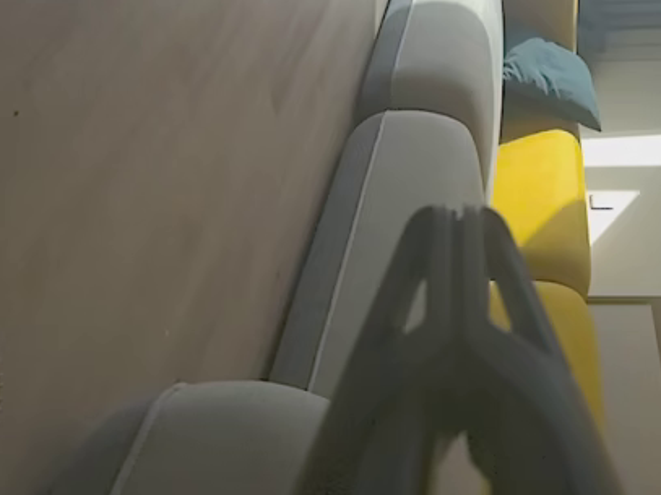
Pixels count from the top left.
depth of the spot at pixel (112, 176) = 98.8 cm
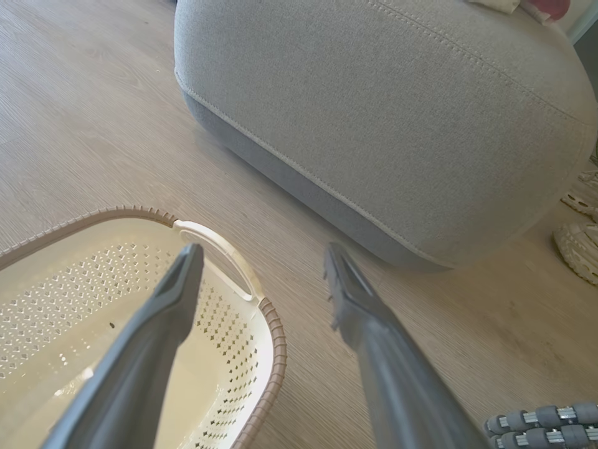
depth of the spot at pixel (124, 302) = 35.2 cm
